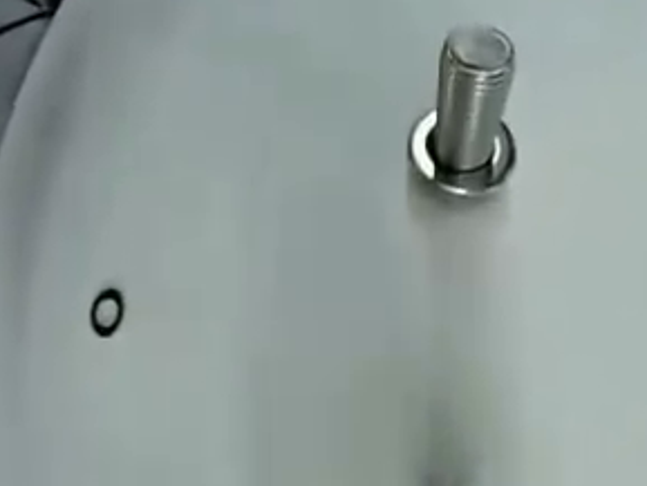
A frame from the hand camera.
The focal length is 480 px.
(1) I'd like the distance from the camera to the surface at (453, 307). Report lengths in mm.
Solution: About 150 millimetres
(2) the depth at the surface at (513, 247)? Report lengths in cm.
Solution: About 15.3 centimetres
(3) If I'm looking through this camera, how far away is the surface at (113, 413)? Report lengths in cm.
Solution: About 16.4 centimetres
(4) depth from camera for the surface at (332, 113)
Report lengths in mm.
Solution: About 186 millimetres
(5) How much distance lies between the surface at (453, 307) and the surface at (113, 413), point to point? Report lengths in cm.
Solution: About 13.4 centimetres
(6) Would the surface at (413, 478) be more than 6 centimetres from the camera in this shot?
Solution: Yes
